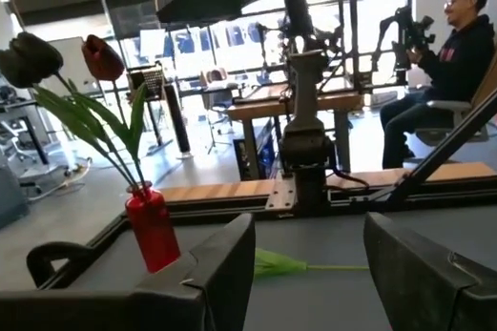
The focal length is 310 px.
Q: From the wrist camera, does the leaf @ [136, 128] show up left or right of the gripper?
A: Left
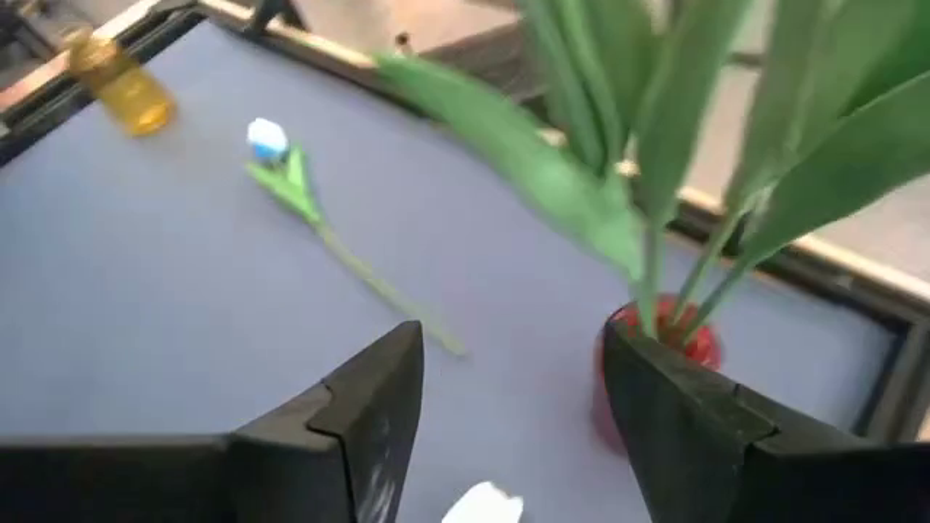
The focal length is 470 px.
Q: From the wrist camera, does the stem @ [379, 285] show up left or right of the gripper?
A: Left
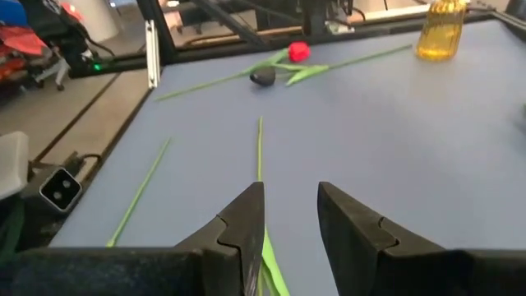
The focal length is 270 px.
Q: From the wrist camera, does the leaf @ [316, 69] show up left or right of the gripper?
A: Right
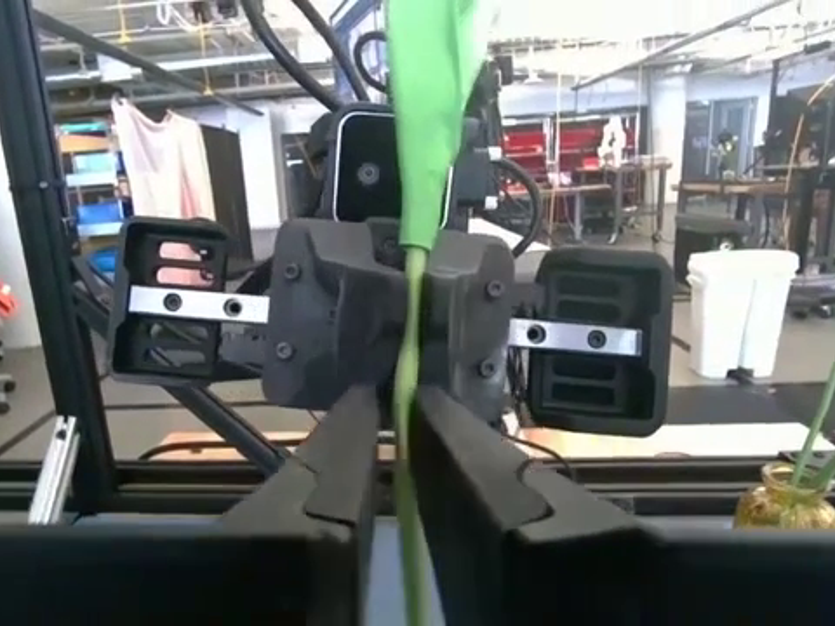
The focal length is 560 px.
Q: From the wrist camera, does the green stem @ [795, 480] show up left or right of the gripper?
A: Right
